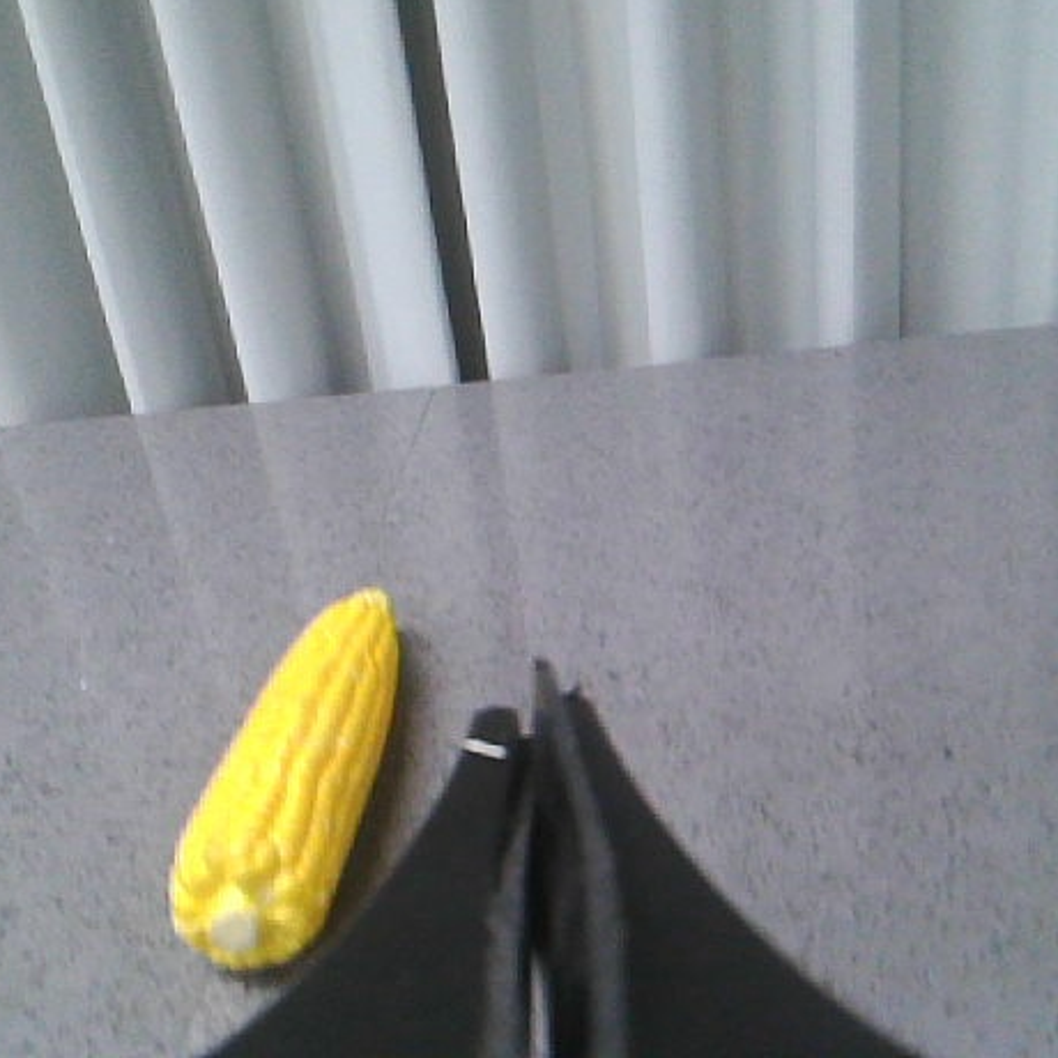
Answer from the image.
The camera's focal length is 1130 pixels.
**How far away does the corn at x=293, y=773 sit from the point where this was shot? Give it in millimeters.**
The depth of the corn at x=293, y=773 is 345 millimeters.

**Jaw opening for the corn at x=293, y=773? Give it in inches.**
The corn at x=293, y=773 has a width of 1.9 inches.

